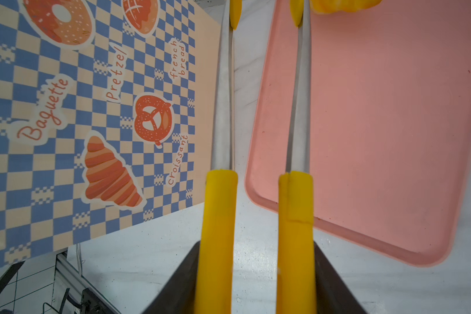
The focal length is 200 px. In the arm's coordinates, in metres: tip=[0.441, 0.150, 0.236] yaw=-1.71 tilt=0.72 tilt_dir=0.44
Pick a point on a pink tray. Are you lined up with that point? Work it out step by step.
Pink tray: pixel (401, 58)
Going straight down, the gripper lands at: (256, 251)
Gap right in the image: about 0.108 m
Gap up in the image: about 0.168 m
Image right, in the arm's axes = (cos(yaw), sin(yaw)) = (cos(-1.71), sin(-1.71)) = (-0.139, -0.990)
Image up, in the arm's axes = (-sin(yaw), cos(yaw)) = (0.990, -0.139)
Move = gap right * image right + gap up * image up = 0.108 * (-0.139, -0.990) + 0.168 * (0.990, -0.139) = (0.151, -0.130) m
New position = tip + move = (0.441, 0.150) + (0.151, -0.130) = (0.592, 0.020) m
Length of the move = sqrt(0.151^2 + (-0.130)^2) = 0.199 m
Lined up (within 0.02 m)? 0.199 >= 0.02, so no
